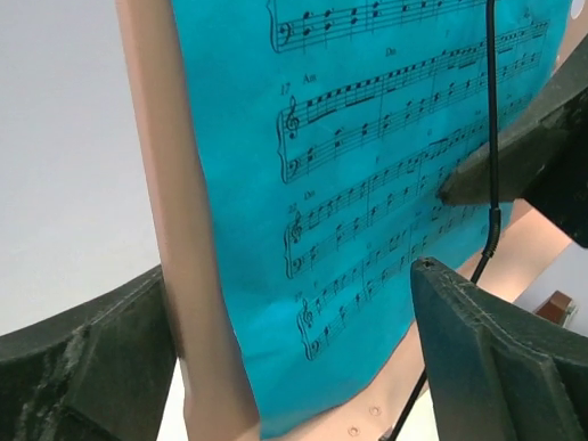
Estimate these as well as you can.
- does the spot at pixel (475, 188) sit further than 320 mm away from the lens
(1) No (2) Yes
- (1)
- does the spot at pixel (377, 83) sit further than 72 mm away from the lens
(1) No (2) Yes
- (2)
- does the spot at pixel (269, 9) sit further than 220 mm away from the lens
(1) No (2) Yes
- (1)
